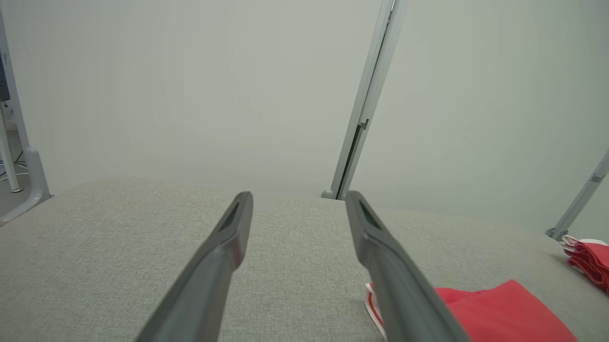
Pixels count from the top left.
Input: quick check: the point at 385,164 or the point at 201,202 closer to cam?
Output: the point at 201,202
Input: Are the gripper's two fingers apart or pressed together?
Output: They're apart.
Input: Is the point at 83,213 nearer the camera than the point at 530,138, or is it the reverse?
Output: the point at 83,213
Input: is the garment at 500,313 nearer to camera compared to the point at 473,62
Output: yes
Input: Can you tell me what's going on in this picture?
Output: A gripper's two grey fingers reach over a light grey surface with red and white fabric items on the right, in front of pale panels with metal poles.
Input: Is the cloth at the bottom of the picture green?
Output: No, it's red.
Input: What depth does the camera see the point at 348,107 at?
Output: approximately 0.691m
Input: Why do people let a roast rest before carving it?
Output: Resting helps the meat hold on to its juices when it's cut.
